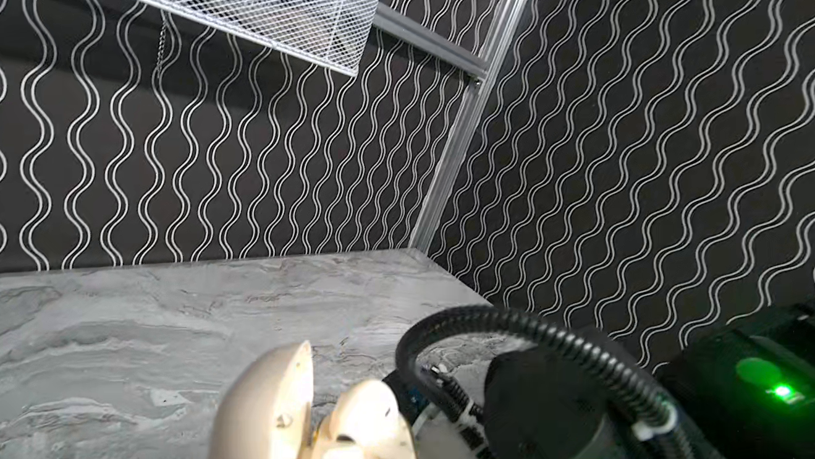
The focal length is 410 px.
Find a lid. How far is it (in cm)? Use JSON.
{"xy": [262, 418], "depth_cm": 7.1}
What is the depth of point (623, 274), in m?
0.730
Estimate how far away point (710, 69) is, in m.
0.633
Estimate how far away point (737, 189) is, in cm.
61.6
